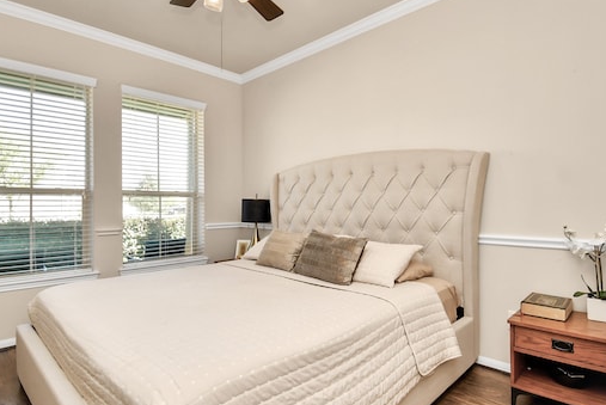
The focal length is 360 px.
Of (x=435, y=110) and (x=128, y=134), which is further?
(x=128, y=134)

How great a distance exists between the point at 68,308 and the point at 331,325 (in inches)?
54.9

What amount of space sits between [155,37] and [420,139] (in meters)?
2.73

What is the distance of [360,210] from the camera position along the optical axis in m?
3.09

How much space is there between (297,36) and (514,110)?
214 cm

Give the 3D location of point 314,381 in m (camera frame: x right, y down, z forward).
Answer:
(0.05, 0.69, 1.36)

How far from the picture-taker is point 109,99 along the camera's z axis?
360cm

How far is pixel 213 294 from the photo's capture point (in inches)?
84.1

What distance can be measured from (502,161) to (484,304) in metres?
1.02

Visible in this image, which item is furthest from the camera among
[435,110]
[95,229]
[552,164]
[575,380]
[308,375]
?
[95,229]

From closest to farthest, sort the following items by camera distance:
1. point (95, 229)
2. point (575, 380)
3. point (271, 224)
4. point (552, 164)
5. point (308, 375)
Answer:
point (308, 375) → point (575, 380) → point (552, 164) → point (95, 229) → point (271, 224)

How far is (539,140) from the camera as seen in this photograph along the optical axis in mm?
2292

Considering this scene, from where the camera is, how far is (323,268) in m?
2.53

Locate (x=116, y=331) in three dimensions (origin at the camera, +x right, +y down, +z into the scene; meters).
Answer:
(-0.80, 0.56, 1.55)

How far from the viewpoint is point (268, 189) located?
172 inches

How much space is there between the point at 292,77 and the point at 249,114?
33.9 inches

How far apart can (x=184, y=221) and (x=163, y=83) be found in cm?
155

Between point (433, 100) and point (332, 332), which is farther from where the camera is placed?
point (433, 100)

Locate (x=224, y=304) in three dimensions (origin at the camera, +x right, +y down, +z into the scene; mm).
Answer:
(-423, 548, 1926)

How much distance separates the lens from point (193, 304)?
1936 mm

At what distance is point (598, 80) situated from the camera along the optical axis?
2.08 m

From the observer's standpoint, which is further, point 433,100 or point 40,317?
point 433,100

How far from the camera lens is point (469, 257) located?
2.47m
